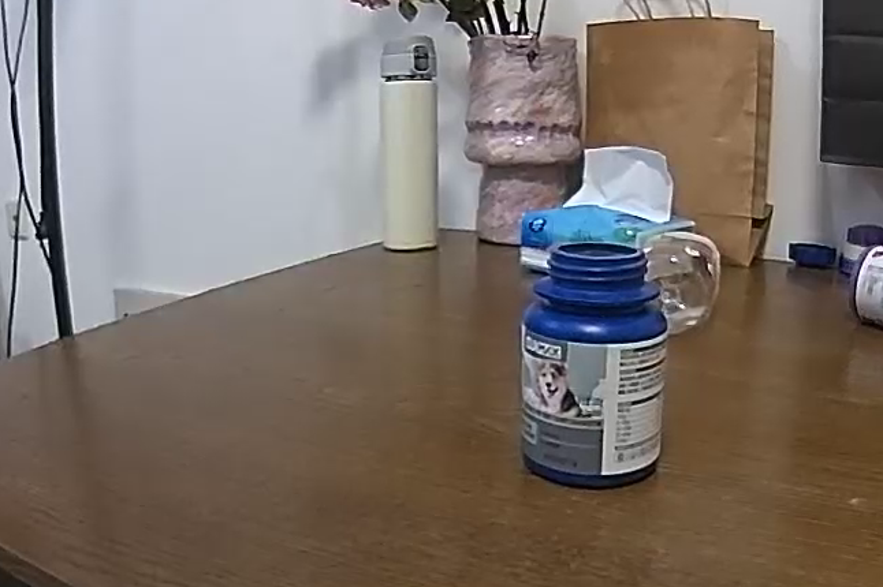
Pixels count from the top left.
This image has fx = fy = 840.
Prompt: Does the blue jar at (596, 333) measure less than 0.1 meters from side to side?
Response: yes

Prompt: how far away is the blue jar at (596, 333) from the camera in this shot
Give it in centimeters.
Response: approx. 33.8 centimeters

